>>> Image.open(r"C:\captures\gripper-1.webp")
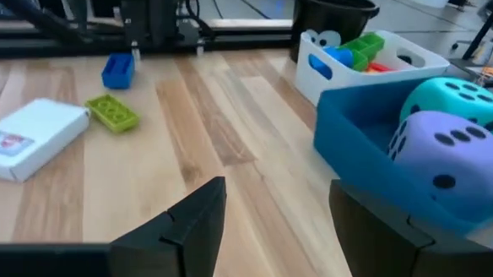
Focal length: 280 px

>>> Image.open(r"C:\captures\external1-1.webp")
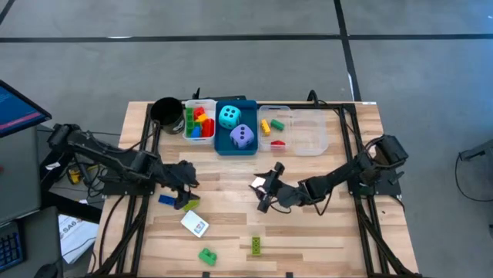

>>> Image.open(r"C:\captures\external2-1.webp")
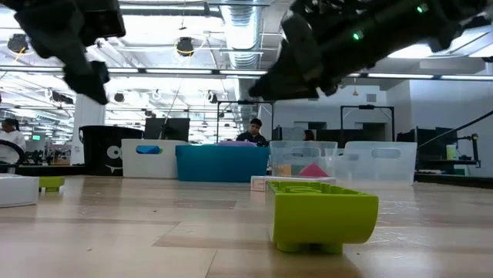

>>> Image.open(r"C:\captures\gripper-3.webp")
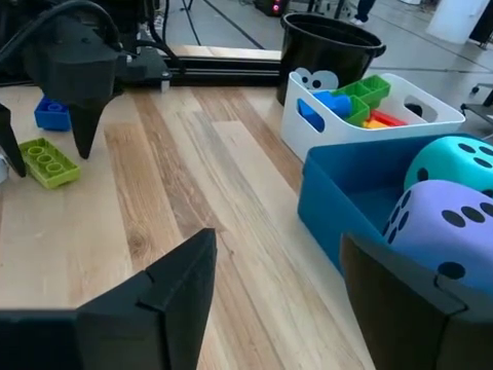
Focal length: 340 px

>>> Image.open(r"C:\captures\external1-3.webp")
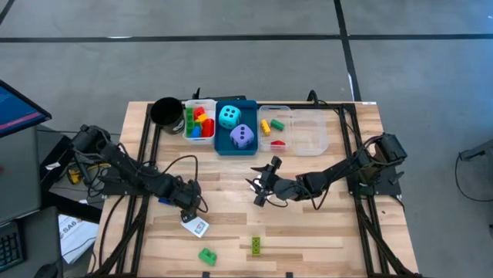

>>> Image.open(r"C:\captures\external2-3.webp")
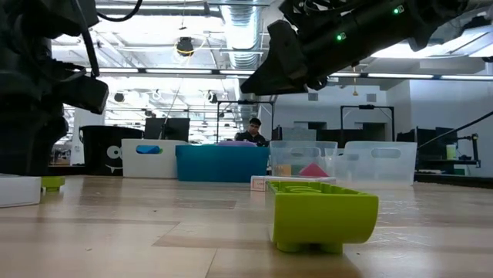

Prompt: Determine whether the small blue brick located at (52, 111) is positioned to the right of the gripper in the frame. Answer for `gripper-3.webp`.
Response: No.

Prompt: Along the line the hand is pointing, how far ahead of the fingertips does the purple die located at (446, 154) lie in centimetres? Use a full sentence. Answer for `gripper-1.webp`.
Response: The fingertips would come level with the purple die located at (446, 154) after a forward move of 11.4 cm.

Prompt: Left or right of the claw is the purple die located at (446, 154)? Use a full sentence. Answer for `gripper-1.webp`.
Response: Compared with the jaws, the purple die located at (446, 154) is off to the right.

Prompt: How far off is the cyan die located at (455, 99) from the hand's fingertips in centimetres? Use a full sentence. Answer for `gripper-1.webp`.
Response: From the end effector fingertips to the cyan die located at (455, 99) it is 30.0 cm.

